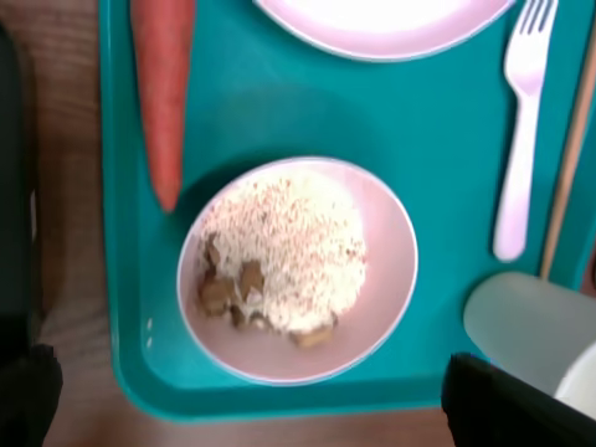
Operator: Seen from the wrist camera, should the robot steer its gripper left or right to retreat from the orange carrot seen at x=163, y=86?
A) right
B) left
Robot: A) right
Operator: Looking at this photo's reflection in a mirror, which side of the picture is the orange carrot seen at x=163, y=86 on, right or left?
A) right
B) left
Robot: A) right
